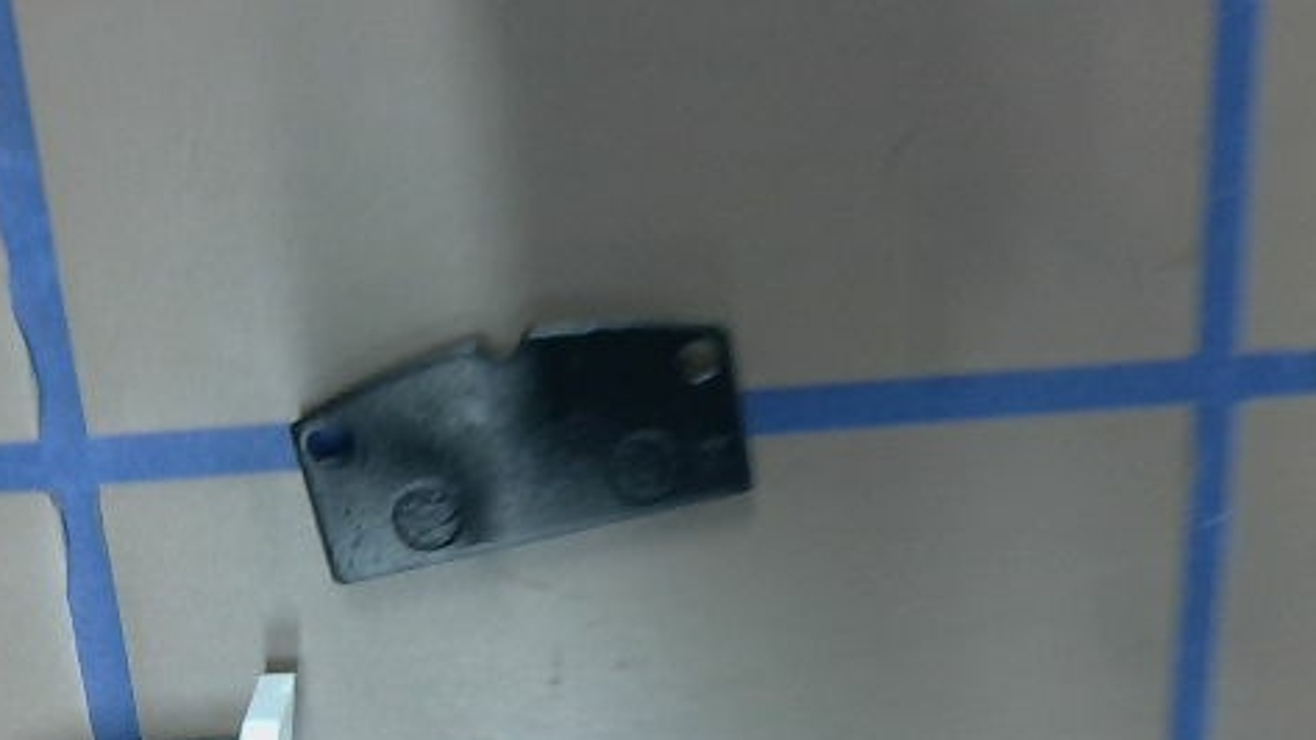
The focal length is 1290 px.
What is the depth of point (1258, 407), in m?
0.285
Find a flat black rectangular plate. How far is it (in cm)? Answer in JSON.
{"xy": [524, 446], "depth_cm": 26.1}
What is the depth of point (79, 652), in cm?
27.4
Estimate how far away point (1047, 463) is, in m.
0.283
